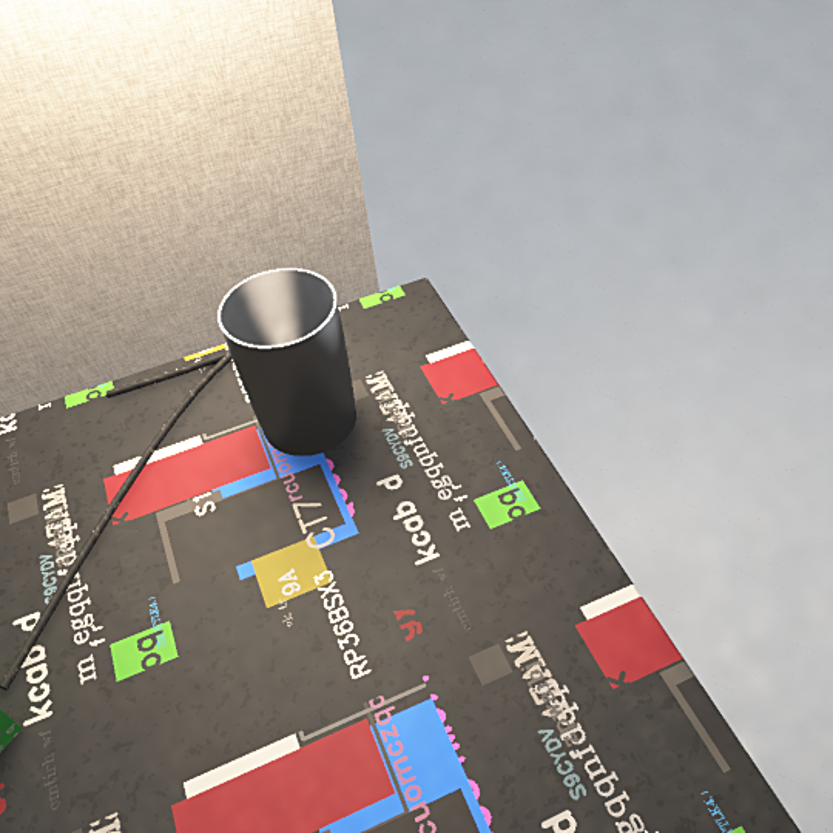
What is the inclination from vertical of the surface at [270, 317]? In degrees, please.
About 1 deg.

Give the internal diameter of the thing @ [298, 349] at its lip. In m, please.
About 0.074 m.

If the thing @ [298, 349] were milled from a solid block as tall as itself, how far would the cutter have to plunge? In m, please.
About 0.108 m.

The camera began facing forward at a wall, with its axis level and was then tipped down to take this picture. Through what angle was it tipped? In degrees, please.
About 48 deg.

